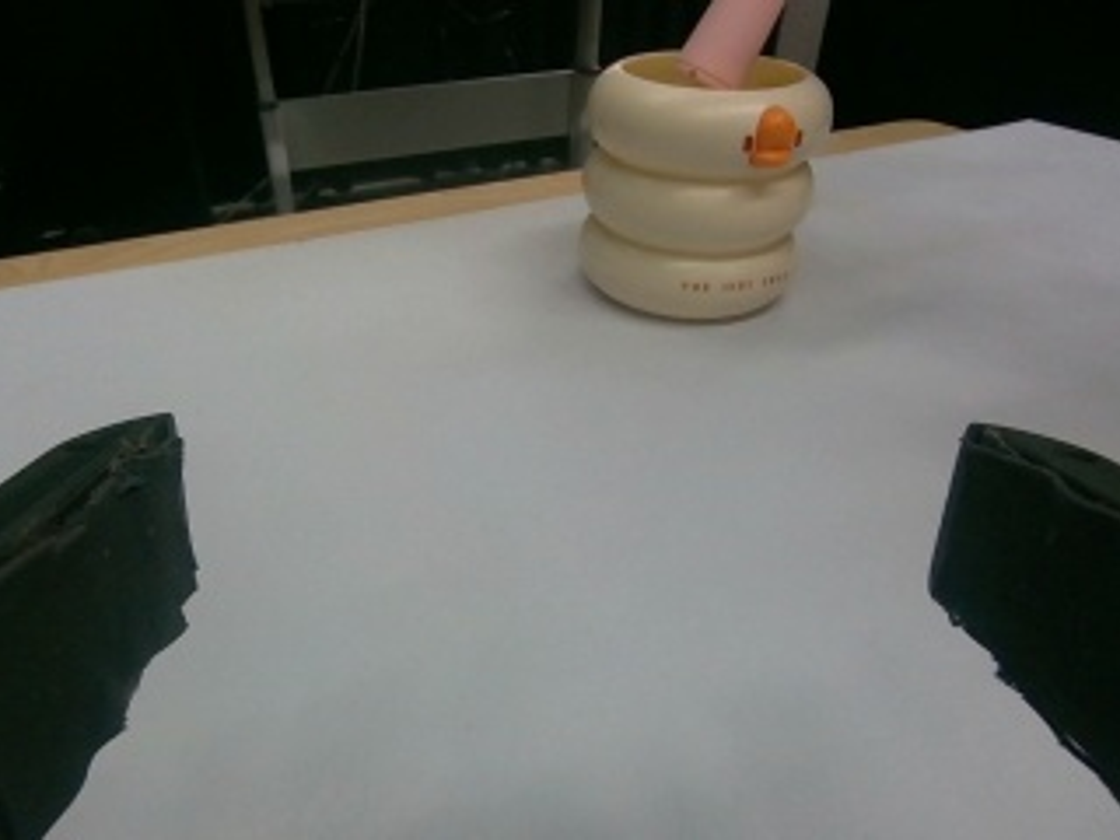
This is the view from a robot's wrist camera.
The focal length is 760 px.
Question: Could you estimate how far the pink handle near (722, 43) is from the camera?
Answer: 28.9cm

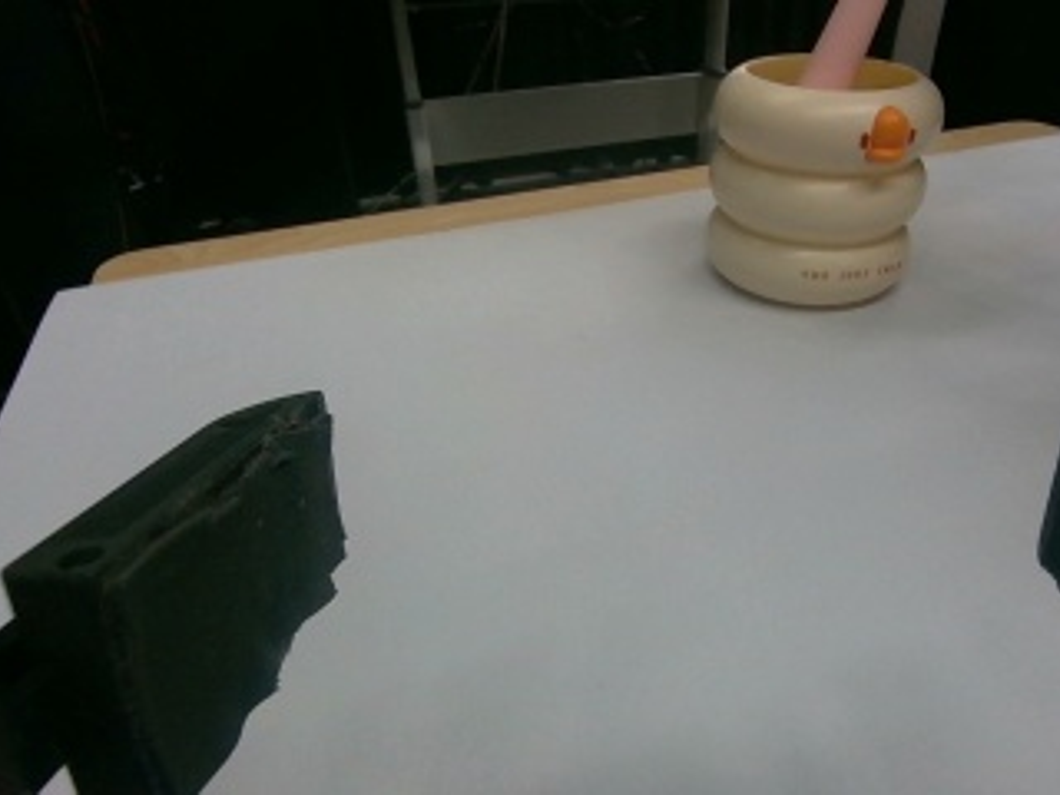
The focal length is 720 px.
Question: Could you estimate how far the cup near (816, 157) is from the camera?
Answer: 30.5cm

